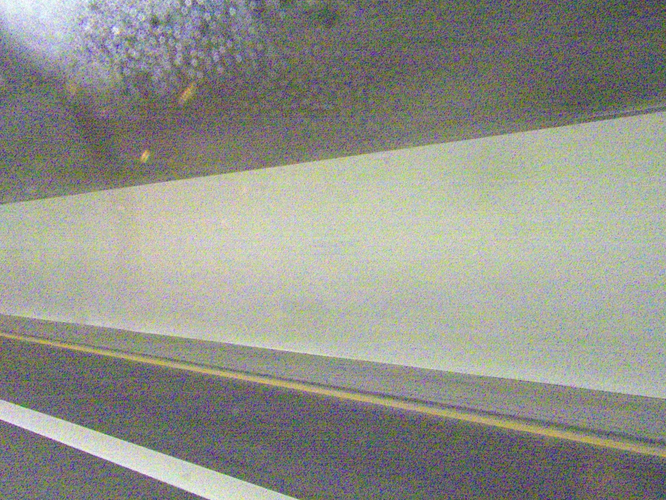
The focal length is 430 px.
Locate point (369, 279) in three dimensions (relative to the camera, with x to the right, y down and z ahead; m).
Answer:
(0.54, 0.44, 6.70)

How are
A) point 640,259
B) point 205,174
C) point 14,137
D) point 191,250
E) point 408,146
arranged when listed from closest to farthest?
point 640,259 < point 408,146 < point 205,174 < point 191,250 < point 14,137

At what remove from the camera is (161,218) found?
28.8 feet

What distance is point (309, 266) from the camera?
7221mm

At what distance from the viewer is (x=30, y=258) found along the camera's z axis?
1127cm

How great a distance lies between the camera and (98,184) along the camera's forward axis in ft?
31.1

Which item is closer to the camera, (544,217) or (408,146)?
(544,217)

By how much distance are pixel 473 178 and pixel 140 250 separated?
6.93m

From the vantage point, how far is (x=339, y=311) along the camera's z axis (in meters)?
6.83

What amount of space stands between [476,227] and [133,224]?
7.05 m

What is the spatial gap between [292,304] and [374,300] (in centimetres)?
146

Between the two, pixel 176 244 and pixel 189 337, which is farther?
pixel 176 244

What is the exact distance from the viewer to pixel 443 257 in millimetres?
6224

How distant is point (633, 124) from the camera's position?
16.7 ft

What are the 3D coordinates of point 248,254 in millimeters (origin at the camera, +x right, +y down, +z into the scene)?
(-1547, 83, 7805)

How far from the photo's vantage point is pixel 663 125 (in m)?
4.98

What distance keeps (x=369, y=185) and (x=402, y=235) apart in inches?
34.8

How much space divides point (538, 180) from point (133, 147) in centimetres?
726

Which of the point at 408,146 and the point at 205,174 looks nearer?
the point at 408,146

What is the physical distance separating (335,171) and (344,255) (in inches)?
49.9

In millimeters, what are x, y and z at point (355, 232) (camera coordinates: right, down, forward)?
(337, -266, 6814)

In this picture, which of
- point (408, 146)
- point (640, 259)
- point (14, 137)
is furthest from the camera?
point (14, 137)

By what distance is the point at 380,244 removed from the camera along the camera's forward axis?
260 inches
